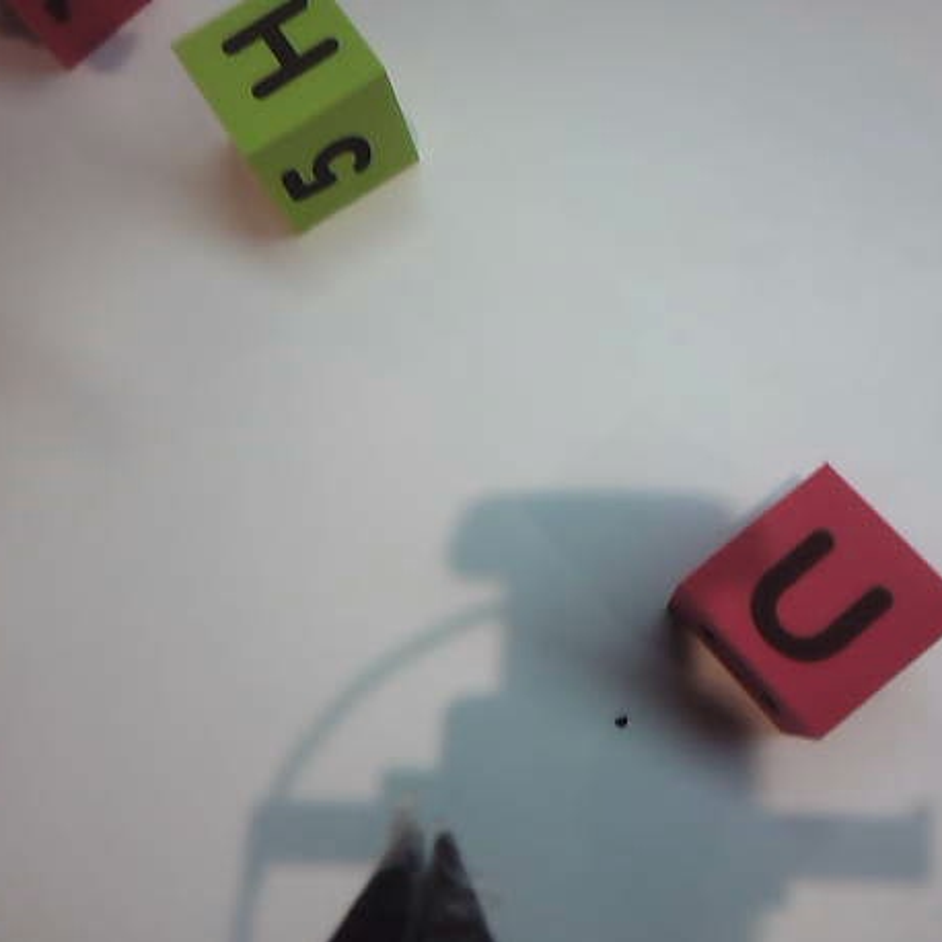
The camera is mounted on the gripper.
Before approaching the lime-green block at (291, 81), how far must I move horizontally and vertically to be lined up?
A) left 6.4 cm and up 3.8 cm
B) left 6.4 cm and down 3.8 cm
C) right 6.4 cm and up 3.8 cm
D) right 6.4 cm and down 3.8 cm
Answer: A
If the gripper moves 34 cm in the direction it points, is it still short of the lime-green block at (291, 81), or not?
A) No
B) Yes
Answer: A
